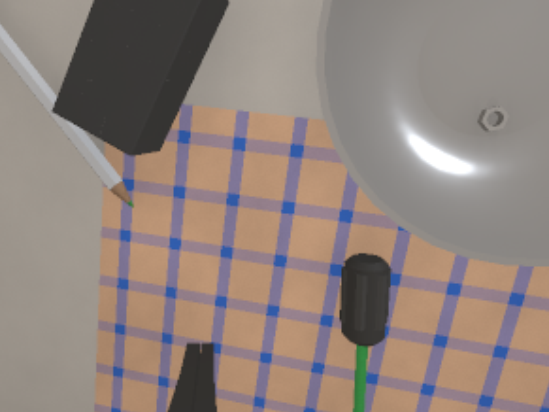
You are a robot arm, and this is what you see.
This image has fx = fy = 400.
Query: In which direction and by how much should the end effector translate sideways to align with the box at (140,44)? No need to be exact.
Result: left: 3 centimeters
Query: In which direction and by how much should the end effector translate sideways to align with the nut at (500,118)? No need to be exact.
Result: right: 13 centimeters
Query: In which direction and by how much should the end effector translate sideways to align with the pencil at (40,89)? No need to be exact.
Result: left: 9 centimeters
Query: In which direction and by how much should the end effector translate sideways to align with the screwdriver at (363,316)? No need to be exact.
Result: right: 7 centimeters
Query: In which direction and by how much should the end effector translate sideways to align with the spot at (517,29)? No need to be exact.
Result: right: 13 centimeters
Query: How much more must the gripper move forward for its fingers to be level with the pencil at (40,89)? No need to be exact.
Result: 12 centimeters
